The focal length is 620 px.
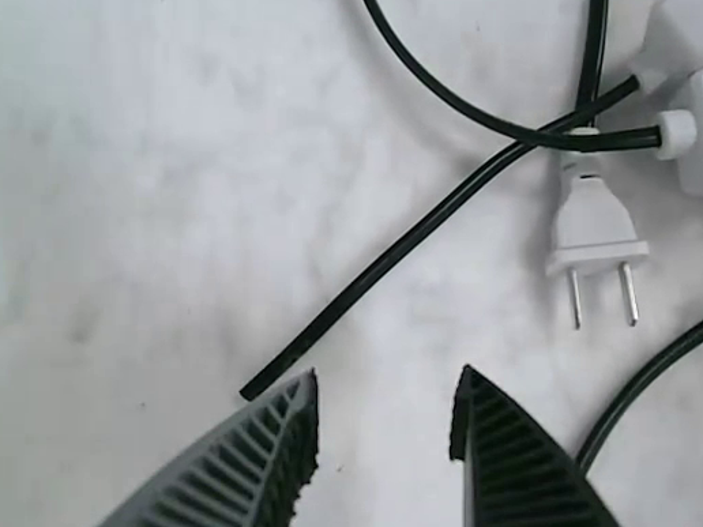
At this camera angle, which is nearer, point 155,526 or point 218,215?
point 155,526

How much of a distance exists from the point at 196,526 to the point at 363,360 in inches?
2.69

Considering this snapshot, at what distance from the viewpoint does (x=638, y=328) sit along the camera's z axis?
0.473 ft

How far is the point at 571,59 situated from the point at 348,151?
57 millimetres

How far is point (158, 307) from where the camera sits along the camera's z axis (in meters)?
0.153

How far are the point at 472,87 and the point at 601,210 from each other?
0.042 metres

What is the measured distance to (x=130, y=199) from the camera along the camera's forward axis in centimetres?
15.6

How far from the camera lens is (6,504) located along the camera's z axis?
15.2cm

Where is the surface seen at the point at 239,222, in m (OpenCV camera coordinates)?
(-0.028, -0.010, 0.153)

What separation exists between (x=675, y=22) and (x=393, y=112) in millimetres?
61

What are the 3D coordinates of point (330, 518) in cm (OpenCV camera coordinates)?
(-0.5, 6.0, 14.6)

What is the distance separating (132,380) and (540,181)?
110mm

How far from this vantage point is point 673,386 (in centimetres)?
14.3

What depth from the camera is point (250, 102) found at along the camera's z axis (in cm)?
15.5

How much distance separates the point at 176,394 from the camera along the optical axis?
0.151 meters

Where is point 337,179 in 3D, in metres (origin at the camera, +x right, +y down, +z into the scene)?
(-0.004, -0.021, 0.152)

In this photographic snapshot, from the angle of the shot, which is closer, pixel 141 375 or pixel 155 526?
pixel 155 526

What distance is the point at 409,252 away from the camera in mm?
147

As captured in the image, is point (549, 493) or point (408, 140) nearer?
point (549, 493)

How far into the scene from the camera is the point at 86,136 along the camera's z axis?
0.518ft

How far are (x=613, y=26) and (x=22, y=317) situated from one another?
0.528ft
